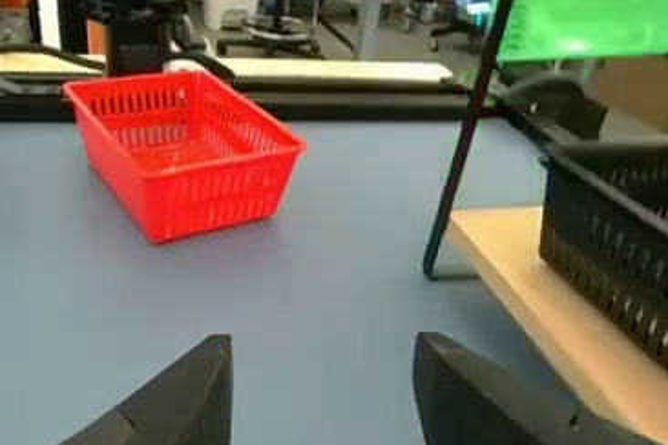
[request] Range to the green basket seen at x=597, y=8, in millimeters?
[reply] Roughly 283 mm from the viewpoint.
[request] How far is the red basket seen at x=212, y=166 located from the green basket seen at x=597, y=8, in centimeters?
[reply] About 21.2 cm, straight-line.
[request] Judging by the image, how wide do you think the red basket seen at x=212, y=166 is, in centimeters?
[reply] I'd estimate 13.0 cm.
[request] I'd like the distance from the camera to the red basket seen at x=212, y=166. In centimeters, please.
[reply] I'd say 34.3 cm.
